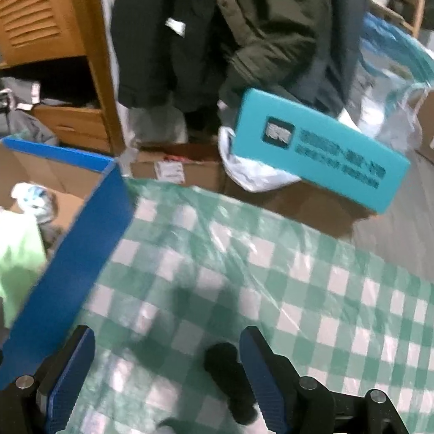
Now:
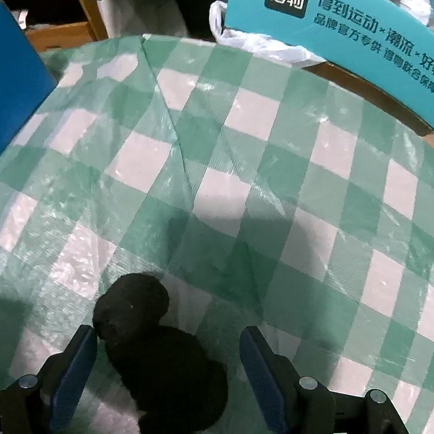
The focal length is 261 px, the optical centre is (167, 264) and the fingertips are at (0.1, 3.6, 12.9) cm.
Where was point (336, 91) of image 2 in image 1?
[305, 231]
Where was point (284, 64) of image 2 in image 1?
[278, 216]
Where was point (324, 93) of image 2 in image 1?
[299, 234]
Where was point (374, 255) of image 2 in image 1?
[322, 318]
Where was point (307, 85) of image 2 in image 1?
[289, 230]
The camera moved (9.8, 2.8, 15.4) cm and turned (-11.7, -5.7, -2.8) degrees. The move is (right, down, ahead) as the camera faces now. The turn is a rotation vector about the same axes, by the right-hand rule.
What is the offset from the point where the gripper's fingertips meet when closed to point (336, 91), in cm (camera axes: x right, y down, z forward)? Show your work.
Same point in image 1: (305, 231)
Lens distortion: too large to triangulate
Depth ~ 12.6 cm
Right of the camera ~ 12.1 cm
Down from the camera ~ -12.3 cm
Offset = (right, down, depth) - fingertips = (12.1, -12.3, 12.6) - (0.1, 3.6, 12.9) = (12.0, -15.9, -0.3) cm
Between the fingers? no
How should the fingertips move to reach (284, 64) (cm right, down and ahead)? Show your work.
Same point in image 1: (278, 216)
Lens distortion: too large to triangulate
Depth ~ 13.5 cm
Right of the camera ~ 8.6 cm
Down from the camera ~ -14.7 cm
Offset = (right, down, depth) - fingertips = (8.6, -14.7, 13.5) - (0.1, 3.6, 12.9) = (8.5, -18.3, 0.6) cm
Between the fingers? no
